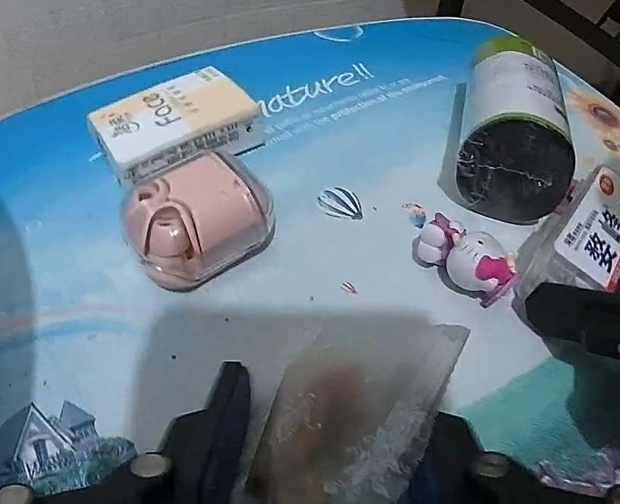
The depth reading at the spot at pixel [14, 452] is 110mm.
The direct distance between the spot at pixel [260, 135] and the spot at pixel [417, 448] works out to 146mm.
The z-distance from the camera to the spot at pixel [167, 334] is 140mm.
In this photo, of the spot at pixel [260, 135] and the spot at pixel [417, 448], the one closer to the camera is the spot at pixel [417, 448].
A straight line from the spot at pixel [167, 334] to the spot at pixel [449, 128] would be 164mm long.
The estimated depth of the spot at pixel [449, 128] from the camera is 220mm.
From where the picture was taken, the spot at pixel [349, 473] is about 87mm away.
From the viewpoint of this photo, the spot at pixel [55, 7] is 511mm away.
